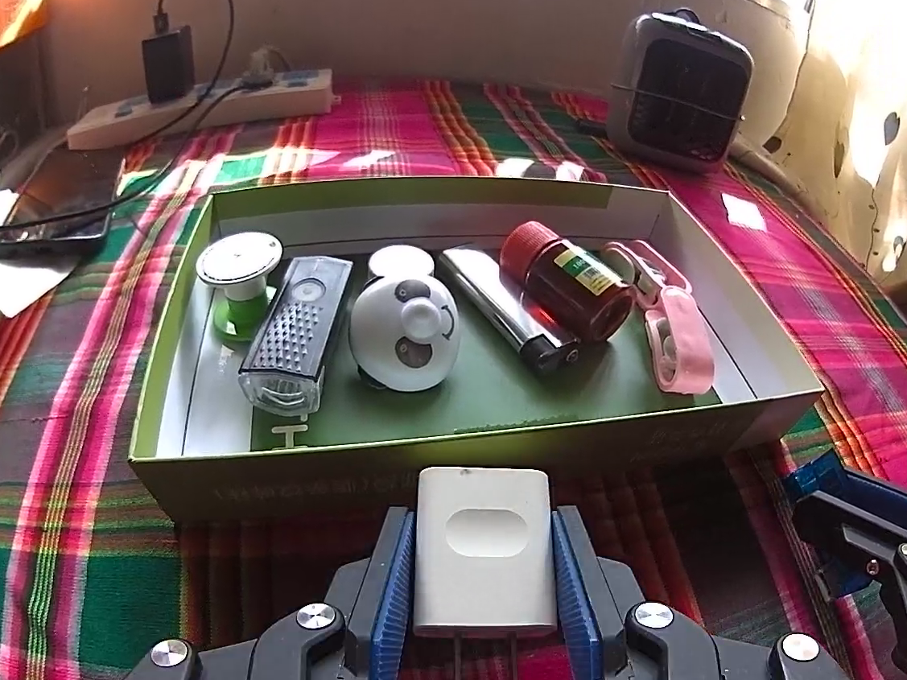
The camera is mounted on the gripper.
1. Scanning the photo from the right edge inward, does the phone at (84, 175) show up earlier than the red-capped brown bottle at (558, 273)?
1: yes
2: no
2
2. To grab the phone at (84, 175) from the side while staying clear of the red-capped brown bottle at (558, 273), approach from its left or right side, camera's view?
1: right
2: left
2
